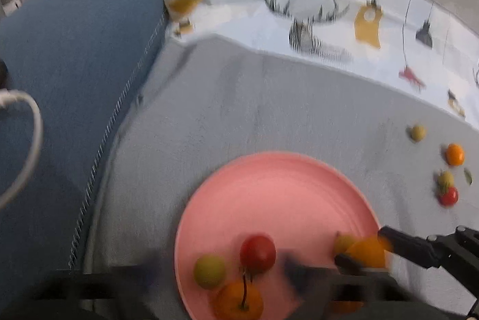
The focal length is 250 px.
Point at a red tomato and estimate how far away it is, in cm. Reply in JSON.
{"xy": [257, 253], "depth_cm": 20.3}
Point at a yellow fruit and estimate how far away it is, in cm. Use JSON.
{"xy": [209, 269], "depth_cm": 19.6}
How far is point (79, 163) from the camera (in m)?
0.19
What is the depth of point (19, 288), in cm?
11.3
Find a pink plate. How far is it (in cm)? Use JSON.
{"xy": [291, 198], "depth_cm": 24.6}
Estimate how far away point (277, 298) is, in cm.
20.7
